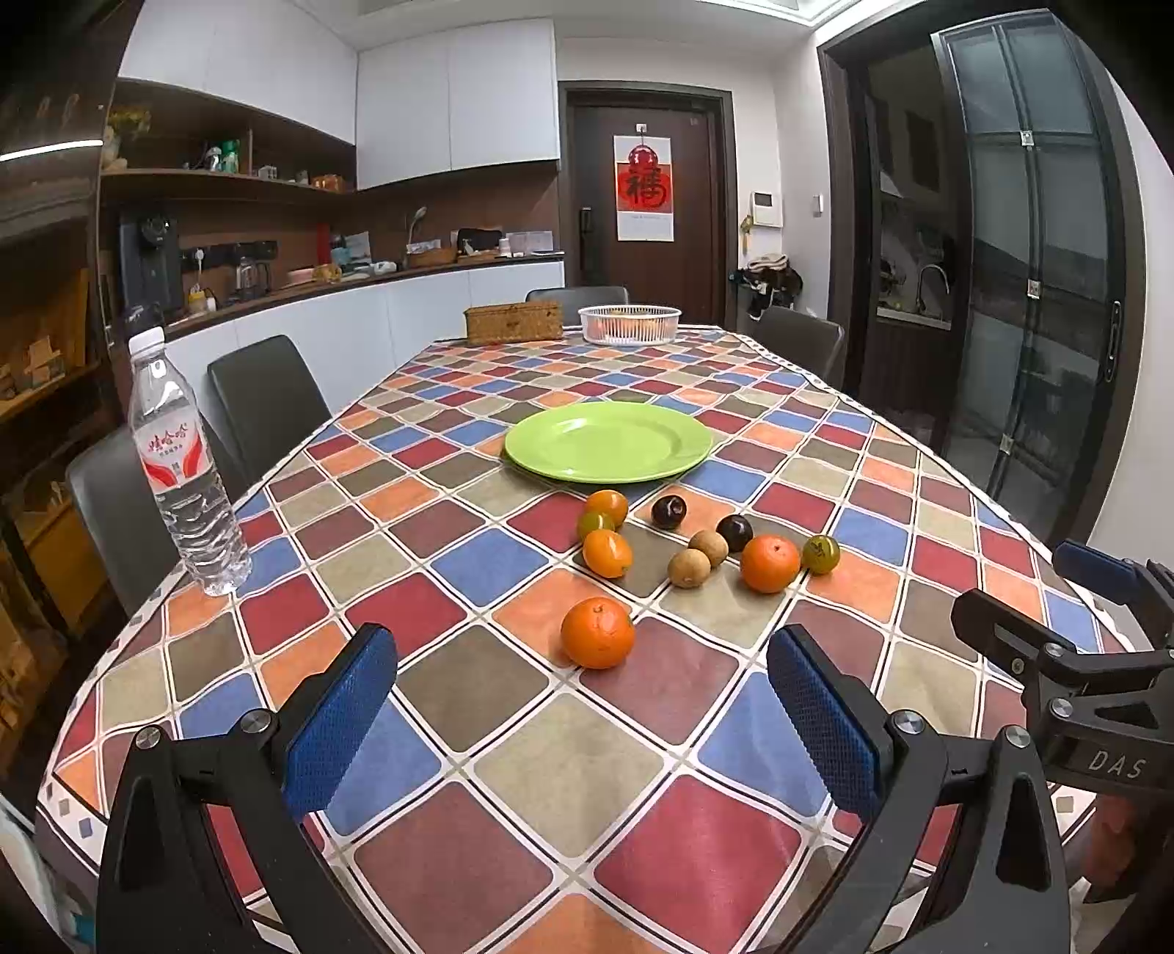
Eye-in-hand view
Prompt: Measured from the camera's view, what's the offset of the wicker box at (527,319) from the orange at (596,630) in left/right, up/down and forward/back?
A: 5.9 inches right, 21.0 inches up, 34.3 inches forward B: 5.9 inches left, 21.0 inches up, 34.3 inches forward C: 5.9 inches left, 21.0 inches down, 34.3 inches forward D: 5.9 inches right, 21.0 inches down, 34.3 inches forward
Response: B: 5.9 inches left, 21.0 inches up, 34.3 inches forward

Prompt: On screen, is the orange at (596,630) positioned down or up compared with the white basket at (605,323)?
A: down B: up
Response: A: down

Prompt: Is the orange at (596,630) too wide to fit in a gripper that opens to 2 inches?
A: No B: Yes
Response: A: No

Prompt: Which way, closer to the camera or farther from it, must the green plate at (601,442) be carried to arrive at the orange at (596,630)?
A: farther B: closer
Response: B: closer

